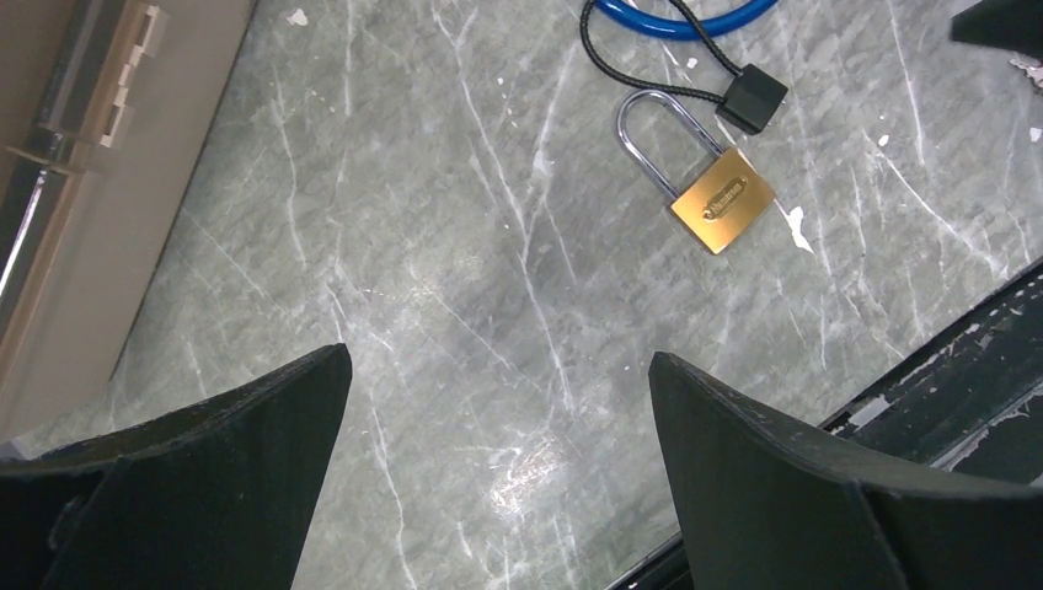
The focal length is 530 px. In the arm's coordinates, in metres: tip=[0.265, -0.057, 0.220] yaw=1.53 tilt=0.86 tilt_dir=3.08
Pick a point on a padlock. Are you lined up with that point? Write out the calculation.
Padlock: pixel (729, 196)
Where the gripper would land, going straight down: (504, 317)
Gap right in the image ≈ 0.146 m
Gap up in the image ≈ 0.081 m
Image right, in the arm's axes = (cos(yaw), sin(yaw)) = (cos(1.53), sin(1.53)) = (0.041, 0.999)
Image up, in the arm's axes = (-sin(yaw), cos(yaw)) = (-0.999, 0.041)
Move = gap right · image right + gap up · image up = 0.146 · (0.041, 0.999) + 0.081 · (-0.999, 0.041) = (-0.075, 0.149) m
New position = tip + move = (0.265, -0.057) + (-0.075, 0.149) = (0.190, 0.092) m
Length of the move = √((-0.075)² + 0.149²) = 0.167 m
Lined up (within 0.02 m)? 0.167 ≥ 0.02, so no
